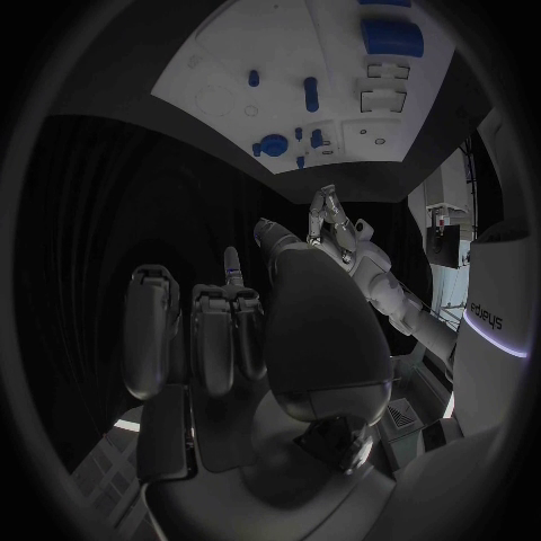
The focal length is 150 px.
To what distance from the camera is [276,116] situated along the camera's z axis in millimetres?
218

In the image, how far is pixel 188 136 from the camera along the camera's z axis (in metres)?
0.251

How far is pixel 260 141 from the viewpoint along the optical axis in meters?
0.292

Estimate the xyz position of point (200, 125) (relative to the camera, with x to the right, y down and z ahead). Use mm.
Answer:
(-131, -226, 227)

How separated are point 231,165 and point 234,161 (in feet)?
0.074

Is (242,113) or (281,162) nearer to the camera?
(242,113)

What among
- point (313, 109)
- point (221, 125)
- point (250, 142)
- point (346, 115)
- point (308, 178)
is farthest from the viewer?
point (308, 178)

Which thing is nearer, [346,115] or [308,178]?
[346,115]

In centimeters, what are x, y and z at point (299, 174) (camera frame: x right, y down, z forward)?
(10.8, -25.7, 46.2)

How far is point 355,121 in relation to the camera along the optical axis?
0.195m

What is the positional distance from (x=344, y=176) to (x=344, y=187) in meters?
0.107

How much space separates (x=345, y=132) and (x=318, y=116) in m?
0.064

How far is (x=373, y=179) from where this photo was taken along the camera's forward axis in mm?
411

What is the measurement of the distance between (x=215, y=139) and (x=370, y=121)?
0.313 meters

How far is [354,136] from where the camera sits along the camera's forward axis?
232 mm

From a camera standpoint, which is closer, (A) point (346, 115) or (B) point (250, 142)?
(A) point (346, 115)

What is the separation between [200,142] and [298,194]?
0.490 m

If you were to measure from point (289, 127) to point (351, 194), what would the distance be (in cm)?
47.8

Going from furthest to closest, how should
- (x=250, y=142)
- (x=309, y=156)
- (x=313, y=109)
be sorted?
(x=309, y=156) > (x=250, y=142) > (x=313, y=109)

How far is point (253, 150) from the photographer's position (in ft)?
1.007

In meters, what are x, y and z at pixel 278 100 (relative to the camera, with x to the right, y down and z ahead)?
(0.019, -0.215, 0.183)

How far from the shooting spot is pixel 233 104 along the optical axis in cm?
18.7

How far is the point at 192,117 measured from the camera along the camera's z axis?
0.202 meters
